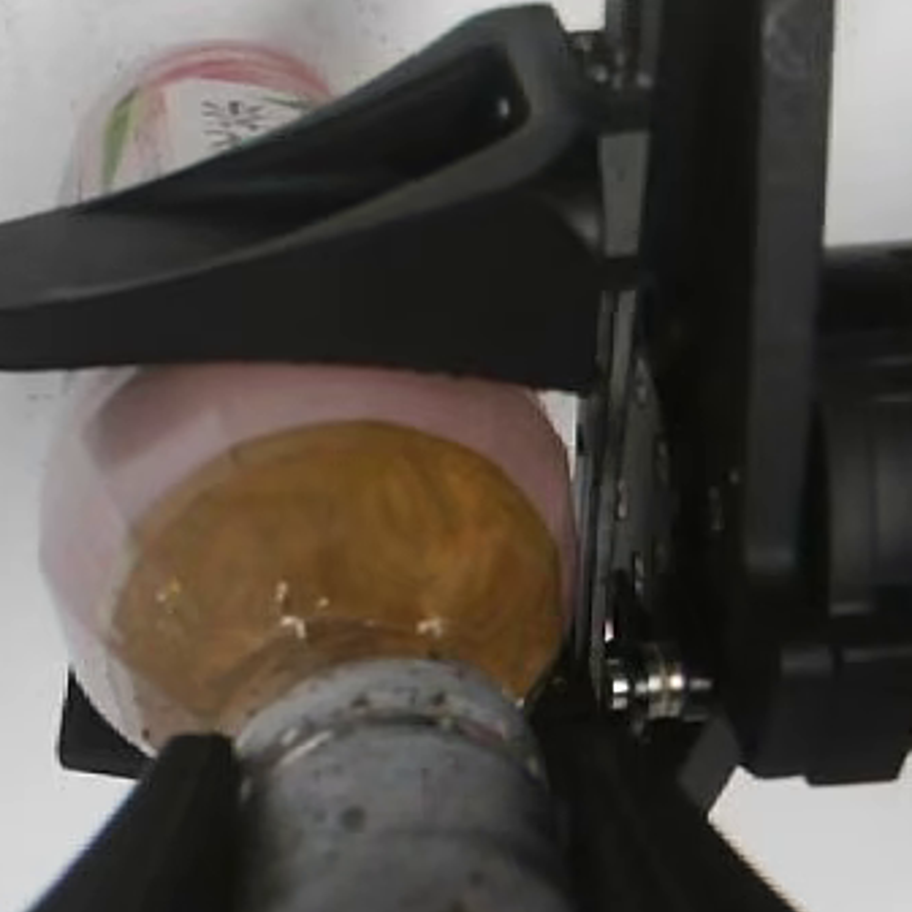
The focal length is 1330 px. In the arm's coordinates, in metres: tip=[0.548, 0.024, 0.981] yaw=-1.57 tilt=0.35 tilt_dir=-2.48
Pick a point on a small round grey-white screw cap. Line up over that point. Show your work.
Small round grey-white screw cap: pixel (394, 902)
Going straight down, the gripper lands at: (409, 846)
Offset right in the image ≈ -0.005 m
Offset up in the image ≈ 0.012 m (measured parallel to the ground, though from here the point appears below the landing spot)
Image right, in the arm's axes = (cos(yaw), sin(yaw)) = (cos(-1.57), sin(-1.57)) = (0.001, -1.000)
Image up, in the arm's axes = (-sin(yaw), cos(yaw)) = (1.000, 0.001)
Move = offset right × image right + offset up × image up = -0.005 × (0.001, -1.000) + 0.012 × (1.000, 0.001) = (0.012, 0.005) m
New position = tip + move = (0.548, 0.024) + (0.012, 0.005) = (0.560, 0.029) m
Length of the move = √(0.012² + 0.005²) = 0.013 m
Lined up to begin with (within 0.02 m)? 0.013 < 0.02, so yes
